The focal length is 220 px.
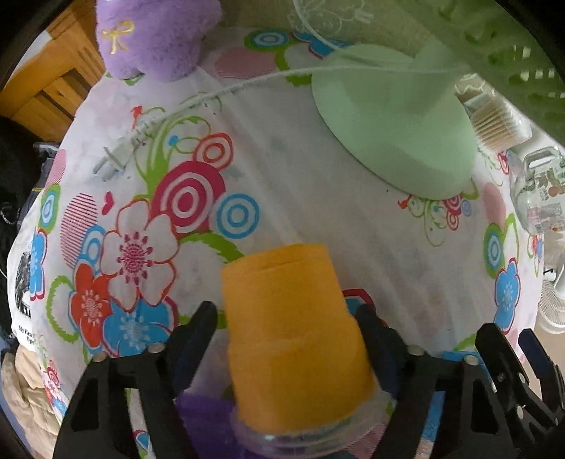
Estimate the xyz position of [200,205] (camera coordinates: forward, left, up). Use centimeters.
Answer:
(12.9, 5.4, 2.6)

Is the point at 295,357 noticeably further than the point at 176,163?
No

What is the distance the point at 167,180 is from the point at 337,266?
0.418 feet

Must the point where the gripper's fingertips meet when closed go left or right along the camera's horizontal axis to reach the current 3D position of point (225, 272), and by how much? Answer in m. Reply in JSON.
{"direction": "left", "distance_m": 0.024}

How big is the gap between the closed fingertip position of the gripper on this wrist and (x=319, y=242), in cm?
4.3

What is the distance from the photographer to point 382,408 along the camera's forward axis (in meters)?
0.125

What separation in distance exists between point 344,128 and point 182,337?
159 mm

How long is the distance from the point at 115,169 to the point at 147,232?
0.217ft

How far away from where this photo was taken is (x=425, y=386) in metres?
0.050

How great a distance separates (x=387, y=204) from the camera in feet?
0.453

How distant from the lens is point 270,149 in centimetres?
13.6

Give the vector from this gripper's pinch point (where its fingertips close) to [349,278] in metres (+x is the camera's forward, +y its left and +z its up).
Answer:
(0.001, -0.041, 0.015)

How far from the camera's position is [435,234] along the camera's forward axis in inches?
5.48

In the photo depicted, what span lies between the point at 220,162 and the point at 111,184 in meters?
0.095

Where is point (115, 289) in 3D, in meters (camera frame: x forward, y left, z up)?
(0.120, 0.123, -0.032)

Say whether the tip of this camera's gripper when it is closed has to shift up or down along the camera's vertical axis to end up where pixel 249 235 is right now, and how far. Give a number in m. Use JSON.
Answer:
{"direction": "up", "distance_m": 0.041}

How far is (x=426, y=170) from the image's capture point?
0.130 m

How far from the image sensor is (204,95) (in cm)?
13.6

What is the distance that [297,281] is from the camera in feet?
0.251

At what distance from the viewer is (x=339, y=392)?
0.063m

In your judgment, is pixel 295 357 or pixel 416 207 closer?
pixel 295 357

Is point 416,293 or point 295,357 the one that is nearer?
point 295,357

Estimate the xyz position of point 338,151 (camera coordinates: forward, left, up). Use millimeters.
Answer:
(139, -38, 67)

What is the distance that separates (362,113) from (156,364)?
18.5cm

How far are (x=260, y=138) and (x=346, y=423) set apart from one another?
223 millimetres
